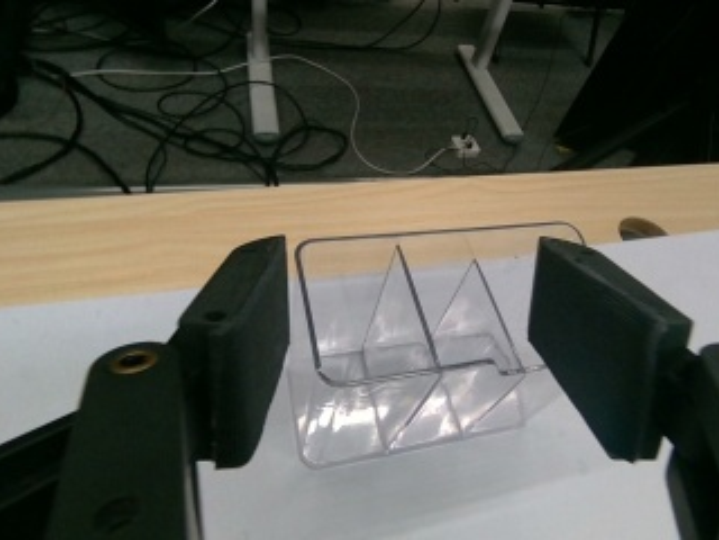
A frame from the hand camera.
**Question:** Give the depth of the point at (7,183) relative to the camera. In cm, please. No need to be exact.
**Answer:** 110

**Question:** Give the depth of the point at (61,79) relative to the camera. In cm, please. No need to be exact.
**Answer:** 132

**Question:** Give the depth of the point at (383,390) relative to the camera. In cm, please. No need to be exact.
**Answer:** 17

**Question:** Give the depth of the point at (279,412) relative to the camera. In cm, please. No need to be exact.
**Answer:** 25

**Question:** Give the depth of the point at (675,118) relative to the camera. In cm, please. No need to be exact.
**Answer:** 120

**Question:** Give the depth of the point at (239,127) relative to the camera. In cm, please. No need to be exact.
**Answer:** 133

